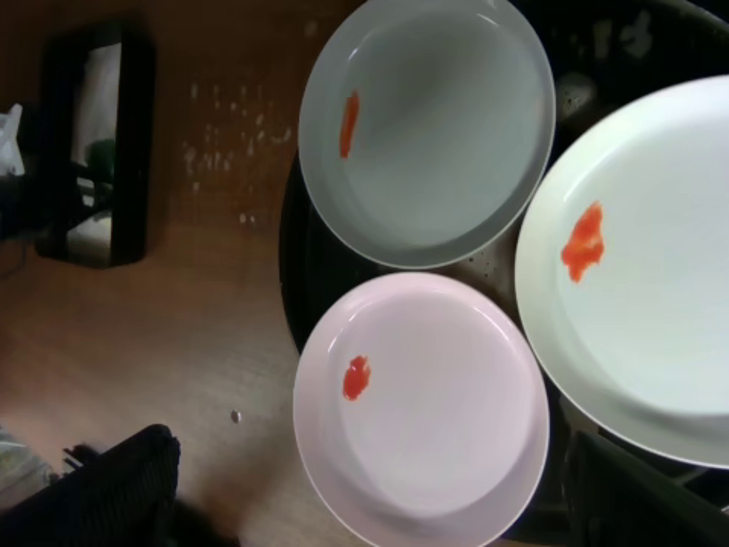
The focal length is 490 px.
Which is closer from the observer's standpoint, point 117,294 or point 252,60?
point 252,60

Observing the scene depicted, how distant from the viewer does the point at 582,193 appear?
294 millimetres

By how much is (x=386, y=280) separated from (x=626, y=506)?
0.284 metres

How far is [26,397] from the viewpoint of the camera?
2.419 ft

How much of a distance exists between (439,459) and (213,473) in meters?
0.261

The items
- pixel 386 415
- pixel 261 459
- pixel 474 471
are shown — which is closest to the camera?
pixel 474 471

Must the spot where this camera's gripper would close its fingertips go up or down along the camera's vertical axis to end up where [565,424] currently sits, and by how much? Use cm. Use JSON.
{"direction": "down", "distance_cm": 5.8}

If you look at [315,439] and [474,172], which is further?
[315,439]

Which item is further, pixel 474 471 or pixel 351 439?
pixel 351 439

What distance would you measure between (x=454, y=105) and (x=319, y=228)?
0.145m

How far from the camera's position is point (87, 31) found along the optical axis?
54.4 centimetres

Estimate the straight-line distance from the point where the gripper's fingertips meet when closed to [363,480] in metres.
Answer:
0.307

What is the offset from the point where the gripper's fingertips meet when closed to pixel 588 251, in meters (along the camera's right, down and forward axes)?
(0.133, -0.048, 0.197)

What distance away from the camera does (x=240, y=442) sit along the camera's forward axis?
471mm

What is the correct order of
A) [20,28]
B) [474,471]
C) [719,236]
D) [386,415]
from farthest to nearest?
1. [20,28]
2. [386,415]
3. [474,471]
4. [719,236]

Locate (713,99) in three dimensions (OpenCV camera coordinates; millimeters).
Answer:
(175, -87, 243)

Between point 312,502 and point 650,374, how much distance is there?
0.288 metres

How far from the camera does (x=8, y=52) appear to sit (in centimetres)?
76.7

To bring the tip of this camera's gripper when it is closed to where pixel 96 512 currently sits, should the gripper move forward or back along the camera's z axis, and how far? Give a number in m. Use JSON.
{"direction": "back", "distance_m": 0.026}

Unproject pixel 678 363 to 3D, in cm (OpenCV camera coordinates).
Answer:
(17.2, 4.9, 26.7)

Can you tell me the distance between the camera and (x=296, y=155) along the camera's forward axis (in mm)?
423

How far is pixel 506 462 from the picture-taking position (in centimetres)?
31.8

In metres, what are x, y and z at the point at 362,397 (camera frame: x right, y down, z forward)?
(-0.002, 0.096, 0.382)

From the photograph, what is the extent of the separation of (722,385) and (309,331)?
0.282 m

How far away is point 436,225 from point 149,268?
36.0 cm

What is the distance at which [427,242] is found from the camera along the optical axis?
0.353 m

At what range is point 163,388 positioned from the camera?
1.777 ft
